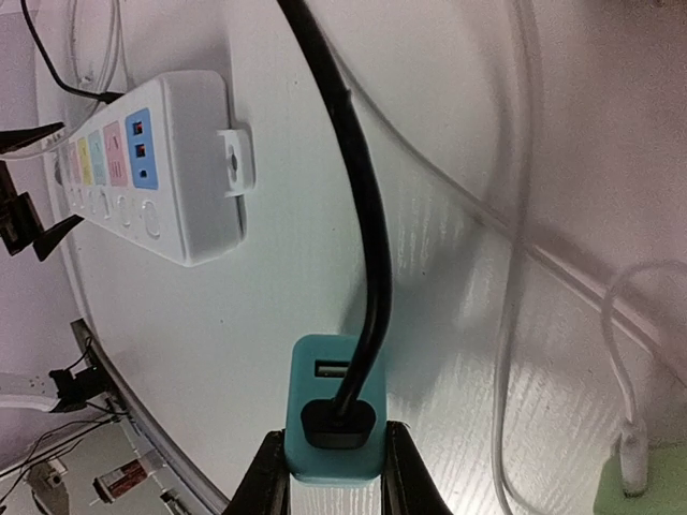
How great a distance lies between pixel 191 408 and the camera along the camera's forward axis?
1.034 ft

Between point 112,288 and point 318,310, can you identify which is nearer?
point 318,310

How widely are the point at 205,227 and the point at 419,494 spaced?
0.405ft

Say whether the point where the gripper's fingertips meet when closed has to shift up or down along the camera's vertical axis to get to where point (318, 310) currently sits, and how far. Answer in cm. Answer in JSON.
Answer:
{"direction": "up", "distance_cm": 3.2}

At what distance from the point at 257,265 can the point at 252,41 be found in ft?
0.308

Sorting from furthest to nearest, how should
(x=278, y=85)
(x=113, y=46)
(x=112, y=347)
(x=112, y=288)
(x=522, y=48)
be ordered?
(x=112, y=347), (x=112, y=288), (x=113, y=46), (x=278, y=85), (x=522, y=48)

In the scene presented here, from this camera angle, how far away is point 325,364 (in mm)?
101

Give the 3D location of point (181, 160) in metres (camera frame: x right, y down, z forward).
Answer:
(-0.059, -0.037, 0.130)

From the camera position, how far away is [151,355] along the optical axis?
0.353 m

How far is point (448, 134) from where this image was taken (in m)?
0.088

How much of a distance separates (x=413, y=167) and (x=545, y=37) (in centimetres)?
4.9

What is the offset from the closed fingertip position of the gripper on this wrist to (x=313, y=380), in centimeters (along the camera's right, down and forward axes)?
(-0.5, -1.9, 0.3)

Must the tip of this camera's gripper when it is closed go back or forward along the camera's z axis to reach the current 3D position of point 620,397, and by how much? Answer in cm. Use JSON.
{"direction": "back", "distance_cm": 1.9}

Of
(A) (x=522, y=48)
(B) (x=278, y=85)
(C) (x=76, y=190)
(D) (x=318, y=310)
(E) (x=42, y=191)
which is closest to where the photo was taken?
(A) (x=522, y=48)

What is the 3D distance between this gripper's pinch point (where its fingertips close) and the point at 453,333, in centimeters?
4.8

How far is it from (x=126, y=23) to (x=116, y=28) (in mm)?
23

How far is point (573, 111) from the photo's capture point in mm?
65

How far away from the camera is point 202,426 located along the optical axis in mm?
314

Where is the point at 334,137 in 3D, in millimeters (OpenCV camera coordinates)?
(0, -38, 112)

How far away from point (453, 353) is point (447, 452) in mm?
46

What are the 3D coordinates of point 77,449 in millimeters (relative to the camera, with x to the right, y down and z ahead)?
(-756, 559, 798)

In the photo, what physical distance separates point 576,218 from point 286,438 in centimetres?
8.6

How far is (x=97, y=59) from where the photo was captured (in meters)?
0.240

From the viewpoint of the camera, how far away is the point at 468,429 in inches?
4.40

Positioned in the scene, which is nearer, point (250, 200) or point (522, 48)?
point (522, 48)

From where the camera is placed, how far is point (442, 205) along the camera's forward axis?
0.095 meters

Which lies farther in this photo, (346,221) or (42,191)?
(42,191)
